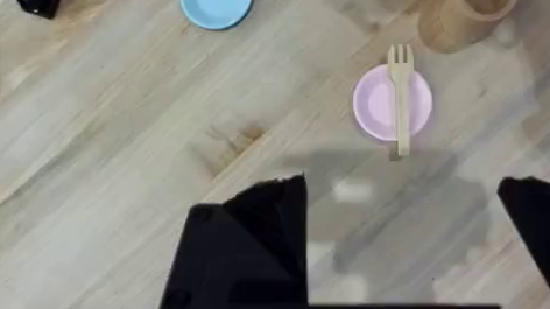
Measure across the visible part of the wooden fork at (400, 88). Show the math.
Real size ≈ 11.7 cm
Endpoints: (400, 44), (400, 156)
Apparent size = 156 - 44 = 112 px
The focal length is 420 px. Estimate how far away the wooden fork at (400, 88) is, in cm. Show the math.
Distance = focal length × real size / apparent size = 420 × 11.7 / 112 = 43.9 cm
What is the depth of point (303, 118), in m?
0.45
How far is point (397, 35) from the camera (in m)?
0.45
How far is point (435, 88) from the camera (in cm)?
44.1
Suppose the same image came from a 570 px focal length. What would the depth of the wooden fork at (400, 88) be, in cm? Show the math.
Distance = focal length × real size / apparent size = 570 × 11.7 / 112 = 59.5 cm
